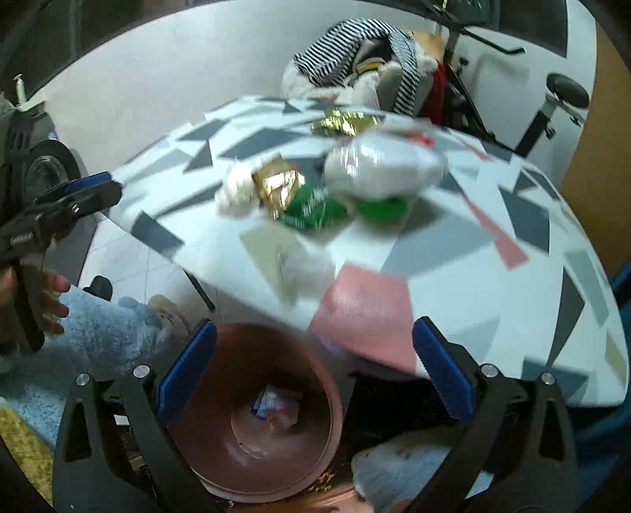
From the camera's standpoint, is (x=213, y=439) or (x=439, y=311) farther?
(x=213, y=439)

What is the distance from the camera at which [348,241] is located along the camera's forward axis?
0.221 metres

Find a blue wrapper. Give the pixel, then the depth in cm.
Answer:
(272, 399), 43.4 cm

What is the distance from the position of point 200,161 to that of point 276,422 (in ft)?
1.667

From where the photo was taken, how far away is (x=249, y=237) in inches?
8.93

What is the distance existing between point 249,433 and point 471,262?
49.9 centimetres

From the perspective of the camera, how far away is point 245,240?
0.736 feet

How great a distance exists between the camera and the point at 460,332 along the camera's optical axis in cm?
15.6

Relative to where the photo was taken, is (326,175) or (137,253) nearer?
(326,175)

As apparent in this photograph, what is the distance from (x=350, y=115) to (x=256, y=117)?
232mm

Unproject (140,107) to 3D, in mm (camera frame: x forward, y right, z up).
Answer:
(780, -851, 709)

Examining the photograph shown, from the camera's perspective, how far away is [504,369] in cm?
13.0

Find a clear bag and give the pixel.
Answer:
(387,165)

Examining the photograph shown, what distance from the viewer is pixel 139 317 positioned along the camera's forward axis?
404 mm

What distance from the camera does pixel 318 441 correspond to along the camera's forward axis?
366 millimetres

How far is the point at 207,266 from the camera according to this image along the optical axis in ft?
0.686

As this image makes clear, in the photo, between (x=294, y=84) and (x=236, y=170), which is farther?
(x=294, y=84)

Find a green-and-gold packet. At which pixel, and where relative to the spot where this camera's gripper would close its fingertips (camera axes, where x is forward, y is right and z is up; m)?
[300, 197], offset (0.103, -0.016, 0.091)

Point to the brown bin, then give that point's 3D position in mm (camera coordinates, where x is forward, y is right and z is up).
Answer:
[252, 434], at (386, -129, -373)

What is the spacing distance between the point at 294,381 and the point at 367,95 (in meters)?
0.794

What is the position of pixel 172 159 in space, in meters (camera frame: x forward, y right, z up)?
(0.367, -0.263, 0.173)
